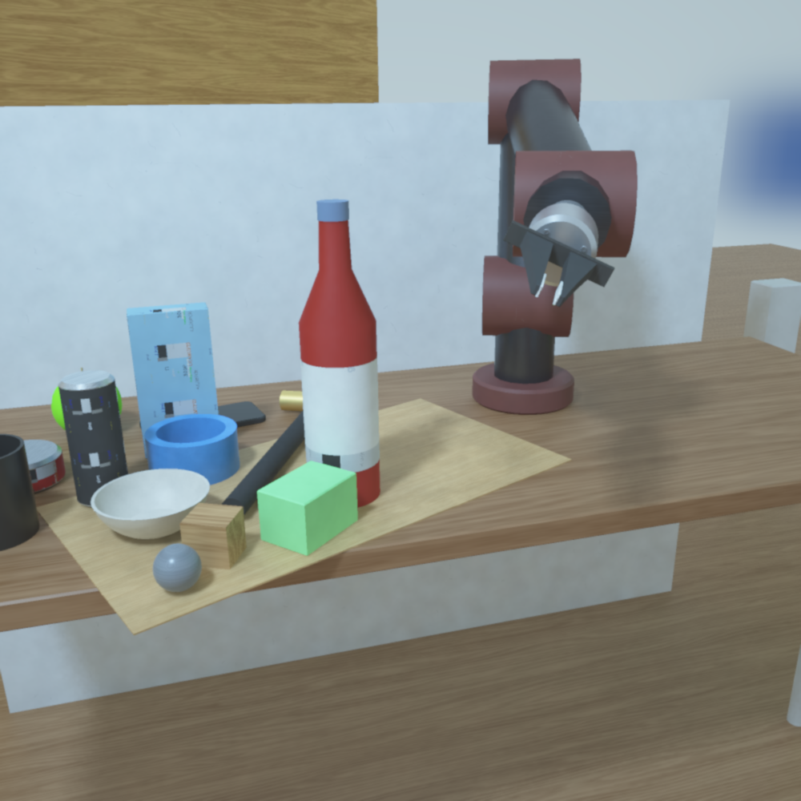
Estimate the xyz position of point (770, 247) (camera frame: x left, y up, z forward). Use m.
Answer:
(-2.833, 1.176, 6.093)

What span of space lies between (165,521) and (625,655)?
1118 millimetres

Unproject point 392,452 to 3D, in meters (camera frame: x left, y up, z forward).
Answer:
(0.009, -0.061, 0.940)

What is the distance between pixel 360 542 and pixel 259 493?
0.342 ft

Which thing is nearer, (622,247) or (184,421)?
(622,247)

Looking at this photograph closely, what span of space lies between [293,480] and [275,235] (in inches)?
24.86

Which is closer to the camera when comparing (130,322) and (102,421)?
(102,421)

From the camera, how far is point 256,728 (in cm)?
137.5

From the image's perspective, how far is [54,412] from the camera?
0.973 meters

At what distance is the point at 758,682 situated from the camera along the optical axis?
1.468 meters

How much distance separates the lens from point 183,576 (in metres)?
0.651

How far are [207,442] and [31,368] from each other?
0.542 meters

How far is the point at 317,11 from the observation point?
5109 mm

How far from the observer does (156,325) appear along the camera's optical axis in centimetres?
88.9

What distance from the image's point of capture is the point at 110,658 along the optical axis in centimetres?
143.6

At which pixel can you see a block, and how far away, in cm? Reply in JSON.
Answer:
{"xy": [215, 534], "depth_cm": 69.1}

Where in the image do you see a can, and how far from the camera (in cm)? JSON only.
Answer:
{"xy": [92, 431], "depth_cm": 78.3}

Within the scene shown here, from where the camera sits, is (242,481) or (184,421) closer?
(242,481)

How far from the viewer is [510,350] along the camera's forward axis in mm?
1058
